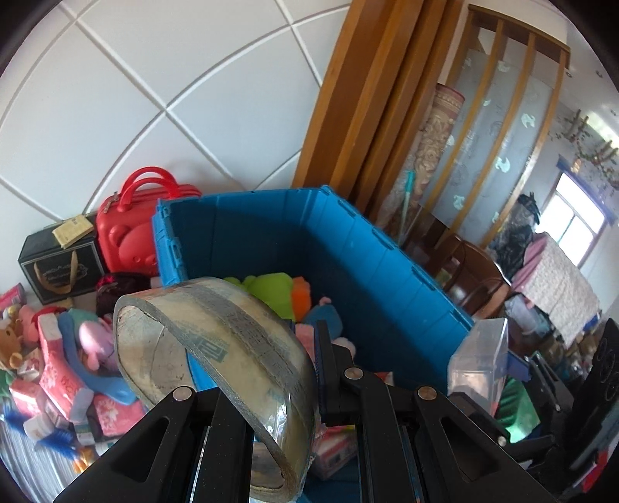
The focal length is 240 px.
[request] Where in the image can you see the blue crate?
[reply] [387, 271]
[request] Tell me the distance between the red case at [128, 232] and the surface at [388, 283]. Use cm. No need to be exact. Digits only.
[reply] 59
